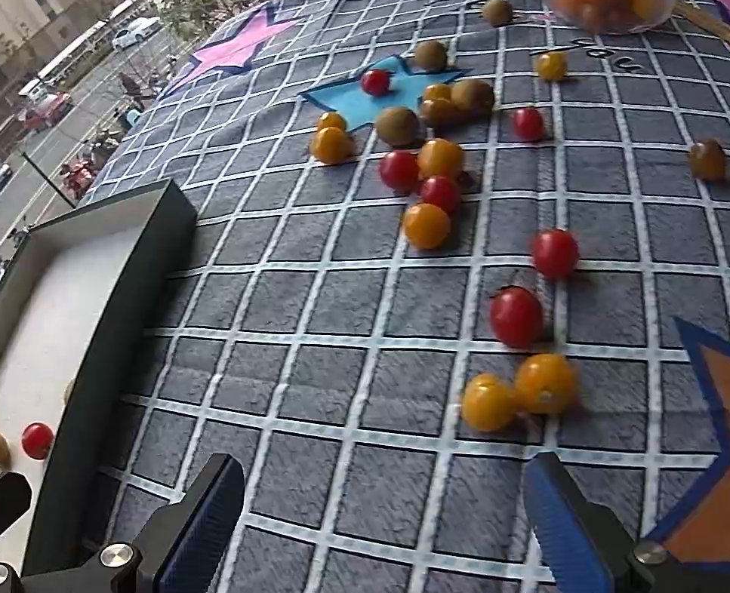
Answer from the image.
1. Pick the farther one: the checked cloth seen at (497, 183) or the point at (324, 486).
The checked cloth seen at (497, 183)
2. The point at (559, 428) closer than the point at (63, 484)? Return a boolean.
True
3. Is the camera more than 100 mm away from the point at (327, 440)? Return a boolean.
True
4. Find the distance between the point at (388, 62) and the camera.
Approximately 344 mm
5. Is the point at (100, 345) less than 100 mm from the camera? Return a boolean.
False
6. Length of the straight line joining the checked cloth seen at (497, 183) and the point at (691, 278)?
Approximately 109 mm
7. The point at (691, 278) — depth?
Approximately 166 mm
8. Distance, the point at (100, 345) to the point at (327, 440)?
Approximately 141 mm
